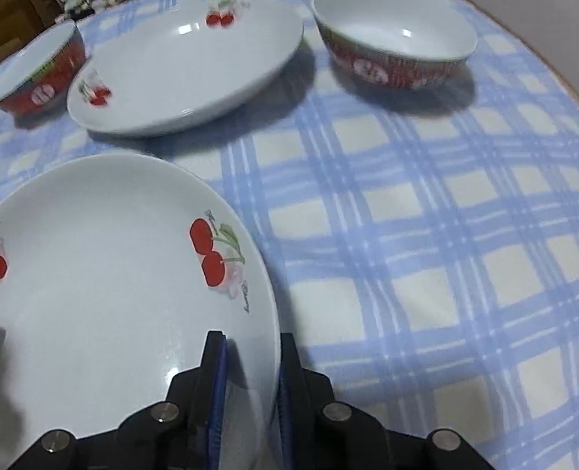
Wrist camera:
Pixel (124, 195) from pixel (254, 166), distance, in inches? Digits only. 3
distance from camera to pixel (124, 195), in inches? Digits only. 6
Tell me whether pixel (164, 248) is closer to the camera than pixel (254, 166). Answer yes or no. Yes
Can you tell how far pixel (386, 371) is from the camera, in inches? Digits only. 5
Depth estimate for pixel (236, 50), please. [inches] Digits only. 10
Pixel (236, 50) to pixel (164, 248), how far, in inches? Digits only. 8
Can you see whether pixel (217, 304) or pixel (489, 236) is farther from the camera? pixel (489, 236)
